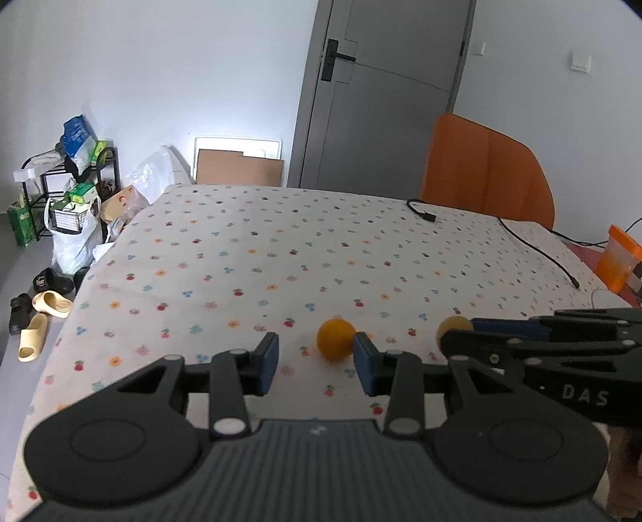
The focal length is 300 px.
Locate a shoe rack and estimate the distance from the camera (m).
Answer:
(68, 177), 1.125 m

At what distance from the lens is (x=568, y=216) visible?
809 millimetres

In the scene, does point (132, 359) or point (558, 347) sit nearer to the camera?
point (558, 347)

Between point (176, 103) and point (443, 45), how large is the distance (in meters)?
1.49

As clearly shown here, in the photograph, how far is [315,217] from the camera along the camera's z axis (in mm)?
332

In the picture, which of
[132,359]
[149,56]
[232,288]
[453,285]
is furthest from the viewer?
[149,56]

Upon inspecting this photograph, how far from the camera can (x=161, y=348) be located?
0.518 ft

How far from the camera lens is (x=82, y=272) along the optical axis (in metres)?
1.06

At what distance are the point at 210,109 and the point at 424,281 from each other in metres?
1.47

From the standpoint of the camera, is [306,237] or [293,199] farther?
[293,199]

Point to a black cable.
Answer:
(534, 249)

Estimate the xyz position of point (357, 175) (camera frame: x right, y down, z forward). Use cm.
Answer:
(22.4, -52.7, 163.5)

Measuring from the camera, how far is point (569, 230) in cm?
81.1

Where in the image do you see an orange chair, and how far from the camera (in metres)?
(488, 173), 0.667 metres

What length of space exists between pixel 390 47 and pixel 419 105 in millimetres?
371

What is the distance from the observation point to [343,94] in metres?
1.35

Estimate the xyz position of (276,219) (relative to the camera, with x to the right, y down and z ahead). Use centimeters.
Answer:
(-4.4, -5.1, 31.2)

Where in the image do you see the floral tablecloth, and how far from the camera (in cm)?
[281,249], 26.6 cm

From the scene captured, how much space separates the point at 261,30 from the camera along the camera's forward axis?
1.10m

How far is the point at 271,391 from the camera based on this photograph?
152 mm

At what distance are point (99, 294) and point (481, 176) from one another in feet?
2.60

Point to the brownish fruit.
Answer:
(454,324)

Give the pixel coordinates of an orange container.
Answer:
(620, 257)
